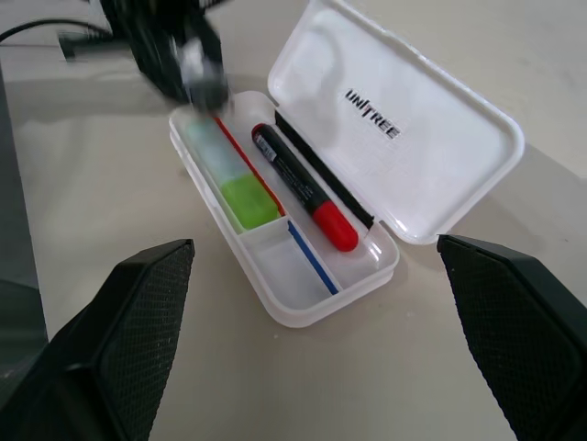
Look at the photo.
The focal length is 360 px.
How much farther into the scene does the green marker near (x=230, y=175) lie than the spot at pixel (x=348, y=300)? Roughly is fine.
4 centimeters
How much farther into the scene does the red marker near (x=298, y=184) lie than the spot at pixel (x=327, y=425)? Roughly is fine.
8 centimeters
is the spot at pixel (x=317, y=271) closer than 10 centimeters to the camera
No
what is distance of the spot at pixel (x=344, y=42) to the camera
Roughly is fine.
28 centimeters
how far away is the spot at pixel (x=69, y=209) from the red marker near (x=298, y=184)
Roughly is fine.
16 centimeters
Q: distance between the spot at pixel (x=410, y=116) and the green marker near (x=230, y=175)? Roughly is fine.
13 centimeters
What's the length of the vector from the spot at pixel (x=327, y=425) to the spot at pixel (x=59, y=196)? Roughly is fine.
23 centimeters
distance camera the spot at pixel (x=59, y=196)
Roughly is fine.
26 centimeters
